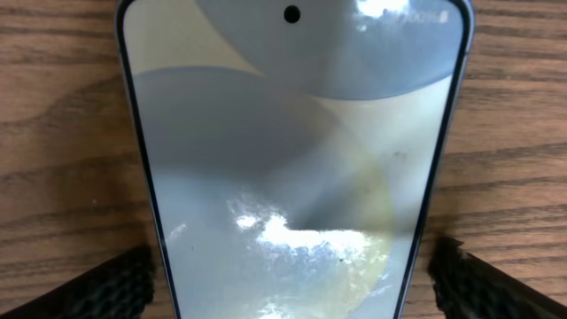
1. From the camera's perspective on the wrist, up or down to point at the phone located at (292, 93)? Answer in a sentence.
To face the phone head-on, the arm should shift in its camera frame up.
